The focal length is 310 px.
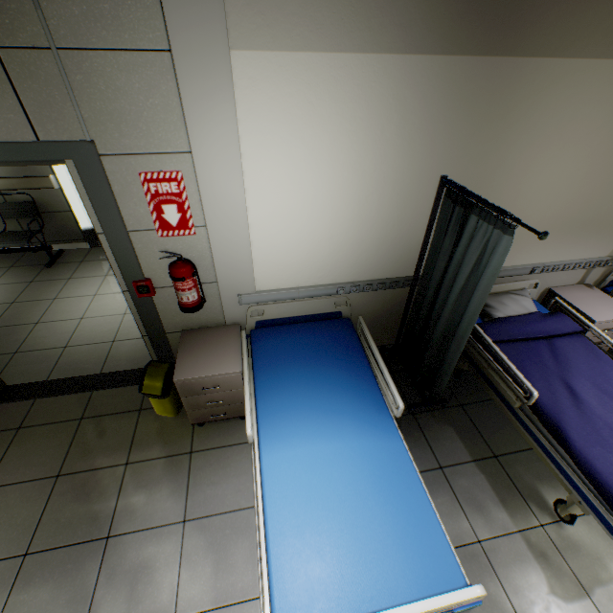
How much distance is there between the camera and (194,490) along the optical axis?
234 centimetres

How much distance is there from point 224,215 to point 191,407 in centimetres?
156

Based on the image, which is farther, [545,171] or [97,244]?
[97,244]

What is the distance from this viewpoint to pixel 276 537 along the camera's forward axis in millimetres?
1644

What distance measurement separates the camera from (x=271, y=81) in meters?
1.77

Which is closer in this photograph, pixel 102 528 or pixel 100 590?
pixel 100 590

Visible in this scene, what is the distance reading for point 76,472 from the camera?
243cm

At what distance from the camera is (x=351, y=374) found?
2.47 m

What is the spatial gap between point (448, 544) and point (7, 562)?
9.03 ft

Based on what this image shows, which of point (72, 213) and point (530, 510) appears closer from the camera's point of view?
point (530, 510)

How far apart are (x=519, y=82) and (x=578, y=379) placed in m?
2.22

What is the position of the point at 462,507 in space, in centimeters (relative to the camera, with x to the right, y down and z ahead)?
(116, 149, 228)

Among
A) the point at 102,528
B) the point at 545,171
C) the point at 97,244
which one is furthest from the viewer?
the point at 97,244

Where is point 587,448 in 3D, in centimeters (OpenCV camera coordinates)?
(183, 93, 200)

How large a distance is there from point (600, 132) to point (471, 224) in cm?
145

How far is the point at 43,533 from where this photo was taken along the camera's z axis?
2.11 meters

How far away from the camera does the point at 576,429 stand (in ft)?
6.89

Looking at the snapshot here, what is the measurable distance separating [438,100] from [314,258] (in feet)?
4.44

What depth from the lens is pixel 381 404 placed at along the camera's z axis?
7.52 feet

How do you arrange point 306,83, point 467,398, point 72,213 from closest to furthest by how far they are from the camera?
point 306,83 → point 467,398 → point 72,213

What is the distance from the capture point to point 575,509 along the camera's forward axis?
208 cm

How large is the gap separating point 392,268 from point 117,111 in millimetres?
2257

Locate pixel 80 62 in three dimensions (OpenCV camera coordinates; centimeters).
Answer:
(-116, -125, 157)
